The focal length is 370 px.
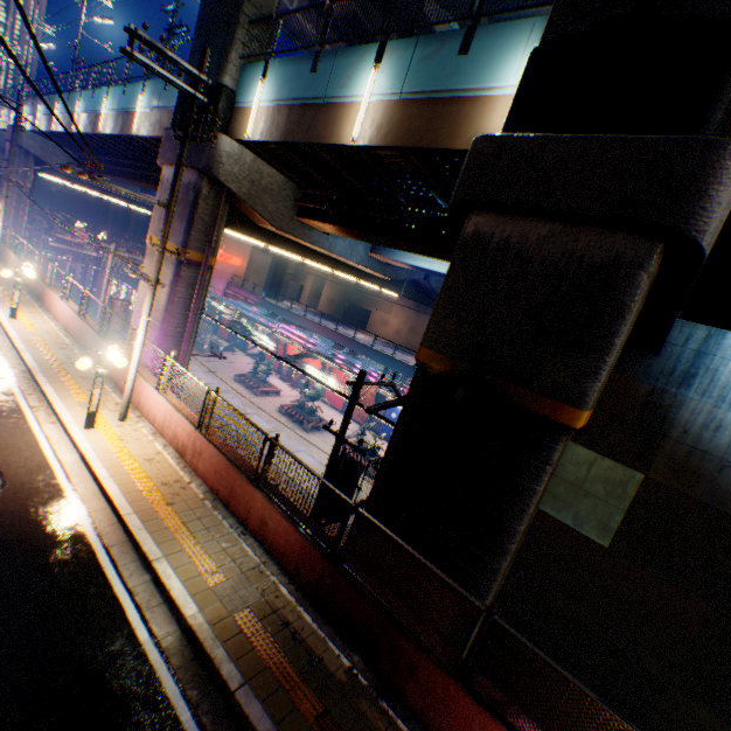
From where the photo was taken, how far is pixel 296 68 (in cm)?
1160

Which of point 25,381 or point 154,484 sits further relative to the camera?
point 25,381

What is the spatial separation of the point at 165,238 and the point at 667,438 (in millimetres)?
16869

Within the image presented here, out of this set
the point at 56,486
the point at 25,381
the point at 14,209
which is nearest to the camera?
the point at 56,486

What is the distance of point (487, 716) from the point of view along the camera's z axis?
16.5 feet

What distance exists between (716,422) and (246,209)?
18330mm

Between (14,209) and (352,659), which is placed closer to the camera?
(352,659)

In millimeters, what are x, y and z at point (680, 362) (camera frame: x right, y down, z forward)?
(10621, -101, 12622)

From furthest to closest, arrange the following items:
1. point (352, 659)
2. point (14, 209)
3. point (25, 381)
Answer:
1. point (14, 209)
2. point (25, 381)
3. point (352, 659)

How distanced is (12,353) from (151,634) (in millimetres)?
12497

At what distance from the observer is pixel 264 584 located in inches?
278

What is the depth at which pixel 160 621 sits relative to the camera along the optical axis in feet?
19.6

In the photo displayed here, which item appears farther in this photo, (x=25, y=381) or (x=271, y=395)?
(x=271, y=395)

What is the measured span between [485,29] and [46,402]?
1468 centimetres

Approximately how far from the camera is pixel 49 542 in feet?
21.8

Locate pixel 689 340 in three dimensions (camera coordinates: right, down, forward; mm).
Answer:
(10835, -842, 12507)

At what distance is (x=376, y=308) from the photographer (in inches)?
2390

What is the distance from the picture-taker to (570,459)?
1440cm

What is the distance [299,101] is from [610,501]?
17147mm

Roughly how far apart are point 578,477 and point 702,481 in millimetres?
3547

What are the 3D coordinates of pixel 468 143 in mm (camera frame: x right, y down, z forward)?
(2240, -4829, 8125)

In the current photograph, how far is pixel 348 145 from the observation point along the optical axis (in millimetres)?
10189

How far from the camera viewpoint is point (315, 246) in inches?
701
